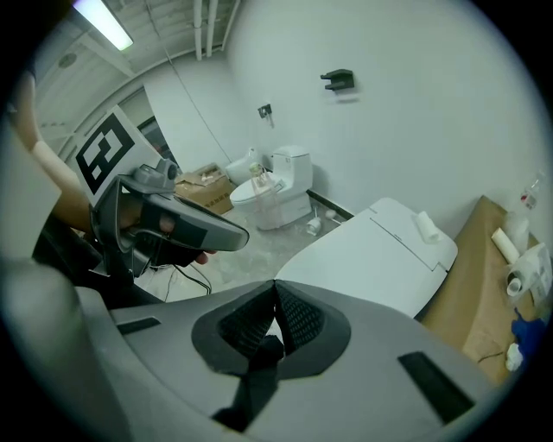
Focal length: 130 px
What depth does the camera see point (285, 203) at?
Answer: About 115.4cm.
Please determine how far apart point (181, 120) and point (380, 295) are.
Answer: About 312.6cm.
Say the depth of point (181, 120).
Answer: About 168.1cm.
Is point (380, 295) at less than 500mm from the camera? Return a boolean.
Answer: True
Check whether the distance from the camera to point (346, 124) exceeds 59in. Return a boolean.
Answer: False
